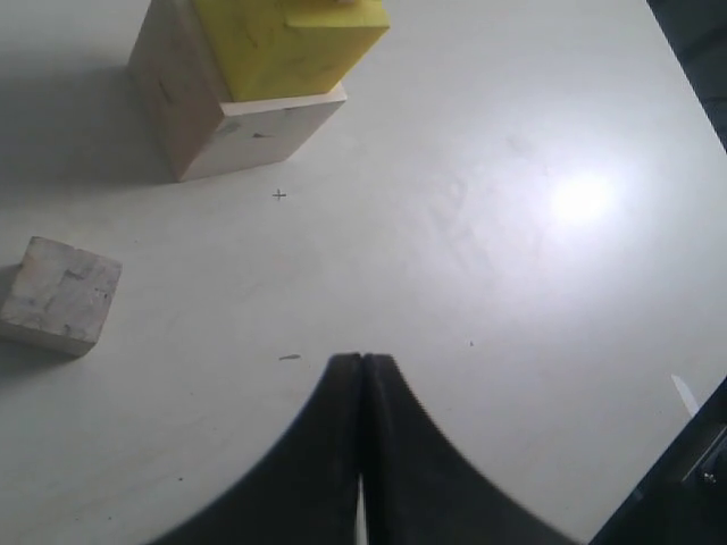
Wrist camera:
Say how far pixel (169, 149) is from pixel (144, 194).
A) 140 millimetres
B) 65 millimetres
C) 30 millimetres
C
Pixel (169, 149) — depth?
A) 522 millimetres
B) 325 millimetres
B
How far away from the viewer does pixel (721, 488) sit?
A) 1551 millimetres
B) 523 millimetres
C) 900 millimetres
B
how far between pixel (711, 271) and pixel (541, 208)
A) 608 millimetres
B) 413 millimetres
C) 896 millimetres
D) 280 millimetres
D
